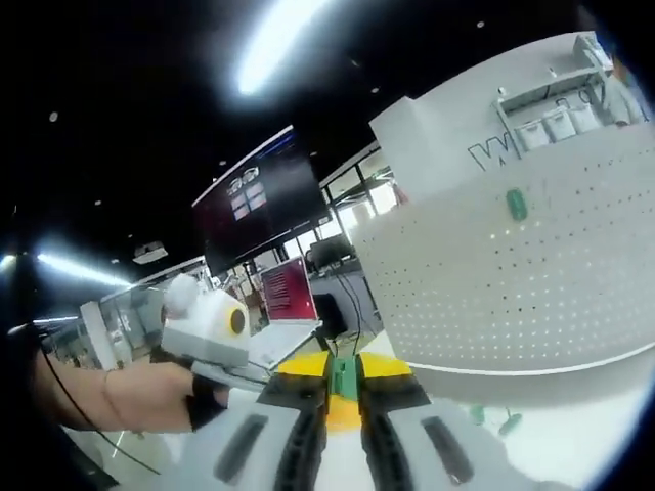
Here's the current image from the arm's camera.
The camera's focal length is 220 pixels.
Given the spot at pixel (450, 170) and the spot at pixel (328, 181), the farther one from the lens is the spot at pixel (328, 181).
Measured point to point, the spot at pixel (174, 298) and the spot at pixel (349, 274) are 2.54 metres apart.
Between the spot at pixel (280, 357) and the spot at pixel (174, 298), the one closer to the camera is the spot at pixel (174, 298).
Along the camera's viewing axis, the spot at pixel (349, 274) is 2.65 metres out.
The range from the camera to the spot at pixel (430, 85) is 2.06 metres.
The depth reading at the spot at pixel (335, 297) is 2.81 metres.
